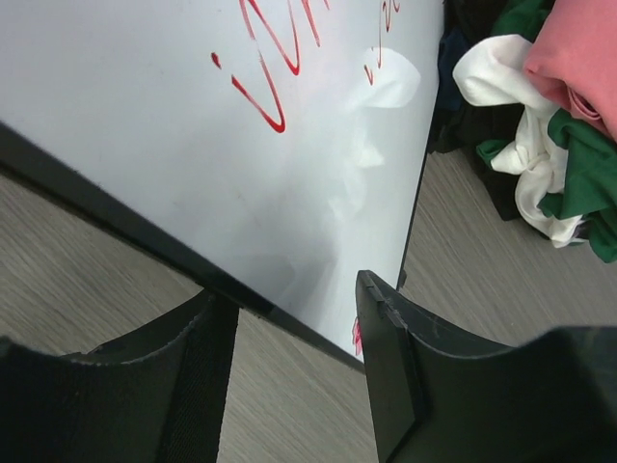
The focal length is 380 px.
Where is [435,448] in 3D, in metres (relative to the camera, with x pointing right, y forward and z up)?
(0.024, 0.071, -0.041)

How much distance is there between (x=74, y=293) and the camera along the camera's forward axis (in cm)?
24.5

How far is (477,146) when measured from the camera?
1.180 ft

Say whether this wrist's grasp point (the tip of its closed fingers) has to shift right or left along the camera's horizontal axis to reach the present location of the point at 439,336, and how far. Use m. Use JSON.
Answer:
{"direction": "right", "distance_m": 0.032}

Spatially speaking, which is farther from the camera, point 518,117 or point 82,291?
point 518,117

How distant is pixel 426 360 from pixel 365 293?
0.060 meters

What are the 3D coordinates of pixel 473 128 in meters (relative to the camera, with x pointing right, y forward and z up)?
(0.159, 0.364, 0.101)

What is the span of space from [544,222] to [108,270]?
16.41 inches

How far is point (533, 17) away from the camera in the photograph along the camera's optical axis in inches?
12.37

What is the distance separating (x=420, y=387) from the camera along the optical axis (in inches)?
2.88

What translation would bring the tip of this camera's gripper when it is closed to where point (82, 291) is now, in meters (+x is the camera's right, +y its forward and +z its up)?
(-0.146, 0.098, -0.020)

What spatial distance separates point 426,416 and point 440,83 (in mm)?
349

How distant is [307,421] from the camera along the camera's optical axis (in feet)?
1.033

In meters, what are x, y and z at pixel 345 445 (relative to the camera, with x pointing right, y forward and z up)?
(0.032, 0.330, -0.186)

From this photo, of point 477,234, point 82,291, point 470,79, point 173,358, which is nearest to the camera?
point 173,358

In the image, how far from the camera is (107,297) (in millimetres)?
254

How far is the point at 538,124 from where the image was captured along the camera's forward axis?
13.01 inches

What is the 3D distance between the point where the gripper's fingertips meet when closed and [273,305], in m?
0.022

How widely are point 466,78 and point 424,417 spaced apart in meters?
0.323

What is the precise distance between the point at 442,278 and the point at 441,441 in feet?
1.132

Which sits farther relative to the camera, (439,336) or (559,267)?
(559,267)

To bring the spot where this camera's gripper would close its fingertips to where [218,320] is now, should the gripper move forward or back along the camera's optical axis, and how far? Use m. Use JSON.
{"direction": "back", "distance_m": 0.037}

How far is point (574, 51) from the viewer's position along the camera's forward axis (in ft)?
0.846

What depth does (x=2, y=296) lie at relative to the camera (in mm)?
228

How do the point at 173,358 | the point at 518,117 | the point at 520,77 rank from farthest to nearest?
the point at 518,117, the point at 520,77, the point at 173,358

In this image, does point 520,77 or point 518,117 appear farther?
point 518,117

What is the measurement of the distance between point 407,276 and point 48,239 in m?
0.297
